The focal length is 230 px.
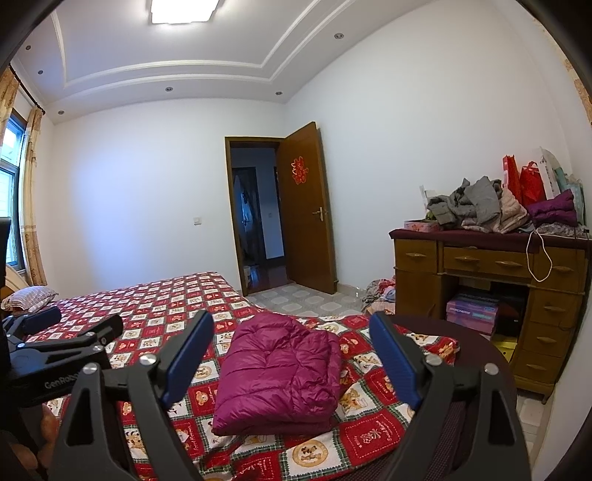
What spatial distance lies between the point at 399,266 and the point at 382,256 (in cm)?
82.4

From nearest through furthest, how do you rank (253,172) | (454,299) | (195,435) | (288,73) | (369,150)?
(195,435), (454,299), (369,150), (288,73), (253,172)

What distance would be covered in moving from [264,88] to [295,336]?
125.81 inches

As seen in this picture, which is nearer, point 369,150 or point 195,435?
point 195,435

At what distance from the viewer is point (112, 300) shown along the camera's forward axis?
1.149m

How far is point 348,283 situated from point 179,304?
191.1cm

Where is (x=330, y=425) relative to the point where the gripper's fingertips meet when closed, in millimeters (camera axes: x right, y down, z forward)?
(65, 243, 157)

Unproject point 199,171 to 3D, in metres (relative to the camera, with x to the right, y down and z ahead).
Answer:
(-1.108, -1.012, 2.539)

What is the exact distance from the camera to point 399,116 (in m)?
1.461

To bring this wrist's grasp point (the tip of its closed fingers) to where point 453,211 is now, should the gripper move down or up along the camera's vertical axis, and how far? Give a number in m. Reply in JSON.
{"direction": "up", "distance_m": 0.264}

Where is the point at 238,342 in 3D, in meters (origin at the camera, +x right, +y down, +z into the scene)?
(-0.113, 0.201, 0.472)

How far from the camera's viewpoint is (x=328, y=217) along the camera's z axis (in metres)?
2.544

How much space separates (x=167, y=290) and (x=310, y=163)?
6.862ft

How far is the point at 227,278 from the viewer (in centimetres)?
281.2

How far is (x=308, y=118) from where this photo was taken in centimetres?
254.0

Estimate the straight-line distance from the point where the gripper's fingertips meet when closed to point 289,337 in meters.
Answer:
0.375

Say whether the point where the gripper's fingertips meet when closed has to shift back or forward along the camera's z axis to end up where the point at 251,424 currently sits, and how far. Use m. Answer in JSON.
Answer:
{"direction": "forward", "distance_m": 0.140}

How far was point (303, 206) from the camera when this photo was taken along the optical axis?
9.319 ft

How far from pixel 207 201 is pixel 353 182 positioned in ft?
5.655

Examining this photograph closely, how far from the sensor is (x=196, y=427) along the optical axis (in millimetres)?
322

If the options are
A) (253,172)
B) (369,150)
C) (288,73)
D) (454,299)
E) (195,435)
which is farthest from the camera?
(253,172)

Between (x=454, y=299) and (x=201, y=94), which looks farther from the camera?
(x=201, y=94)

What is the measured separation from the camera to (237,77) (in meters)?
2.161

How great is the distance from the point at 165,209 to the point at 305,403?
2667mm

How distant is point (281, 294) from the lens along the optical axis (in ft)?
9.584

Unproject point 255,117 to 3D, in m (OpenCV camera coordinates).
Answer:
(-0.480, -1.941, 2.824)

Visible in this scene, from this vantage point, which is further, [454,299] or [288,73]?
[288,73]
